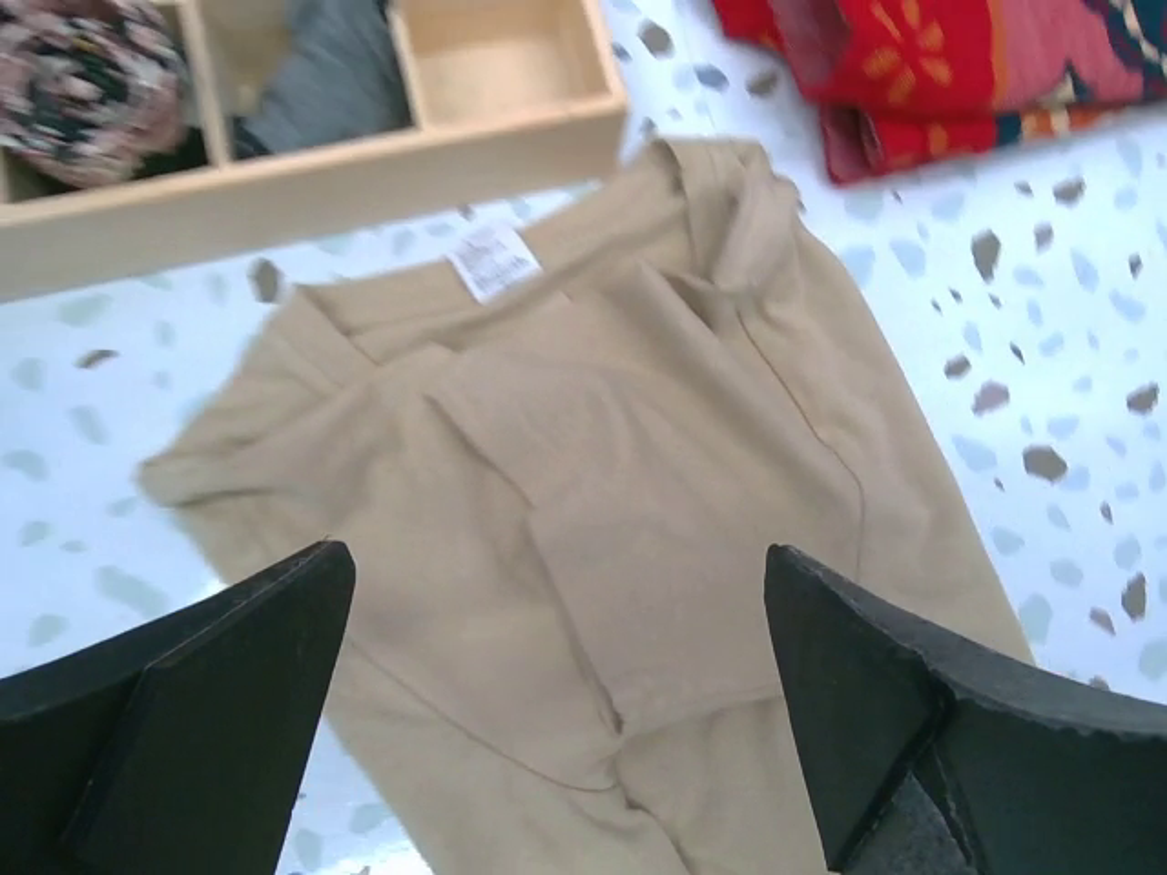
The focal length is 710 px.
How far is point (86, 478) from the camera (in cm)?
28.3
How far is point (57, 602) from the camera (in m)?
0.274
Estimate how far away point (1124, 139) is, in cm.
35.5
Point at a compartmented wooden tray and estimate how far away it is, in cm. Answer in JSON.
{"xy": [513, 81], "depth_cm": 32.7}
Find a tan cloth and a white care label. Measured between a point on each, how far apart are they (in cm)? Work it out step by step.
Tan cloth: pixel (557, 473), depth: about 29.4 cm
White care label: pixel (493, 259), depth: about 30.9 cm
Difference in the image plane: about 9.6 cm
Depth difference = 30.9 - 29.4 = 1.5 cm
Straight-line distance = sqrt(difference in the image plane^2 + depth difference^2) = sqrt(9.6^2 + 1.5^2) = 9.7 cm
